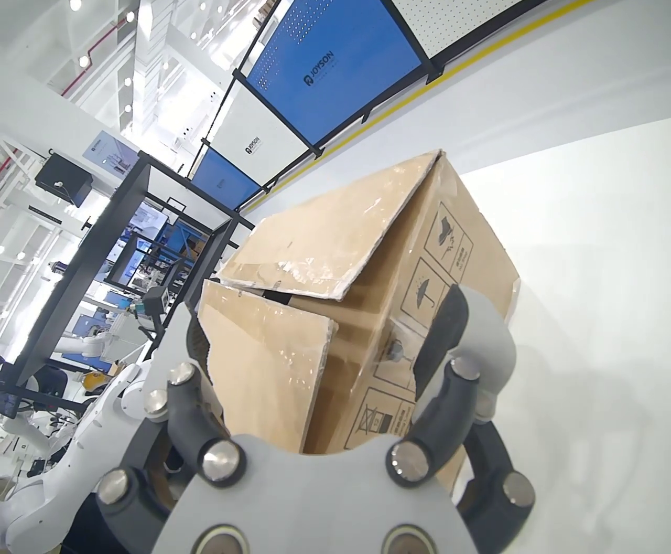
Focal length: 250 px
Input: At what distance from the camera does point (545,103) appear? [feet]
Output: 3.5
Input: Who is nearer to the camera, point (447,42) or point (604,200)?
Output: point (604,200)
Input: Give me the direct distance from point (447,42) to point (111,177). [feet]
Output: 11.6
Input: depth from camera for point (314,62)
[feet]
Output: 6.9
